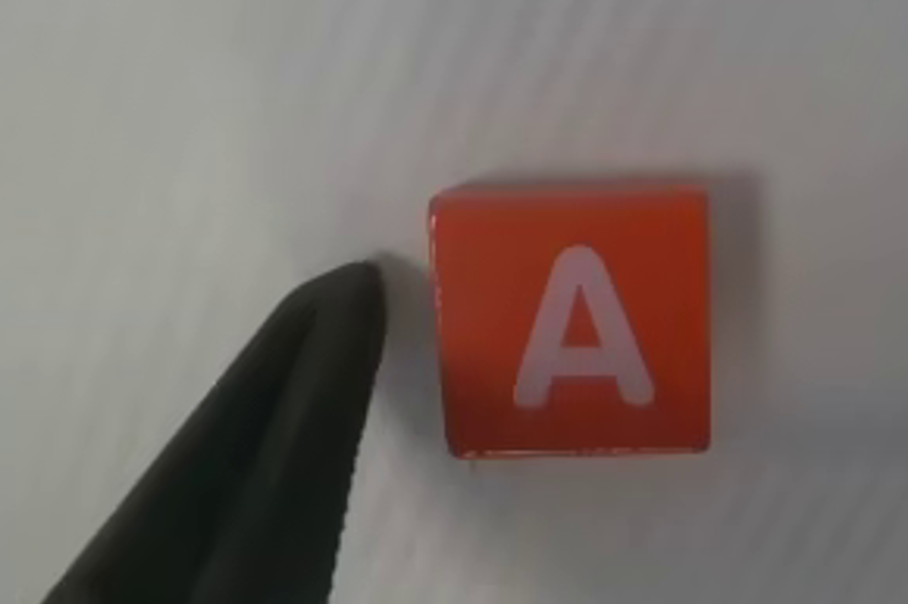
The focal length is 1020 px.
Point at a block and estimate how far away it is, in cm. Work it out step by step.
Pixel: (568, 320)
Edges: (438, 322), (707, 317)
Size in the image = sqrt((707 - 438)**2 + (322 - 317)**2) = 269 px
Physical size ~ 2.9 cm
Depth = focal length * physical size / size in the image = 1020 * 2.9 / 269 = 11.0 cm
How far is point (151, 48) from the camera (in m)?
0.118
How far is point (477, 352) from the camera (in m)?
0.111
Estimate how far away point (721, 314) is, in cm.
12.5
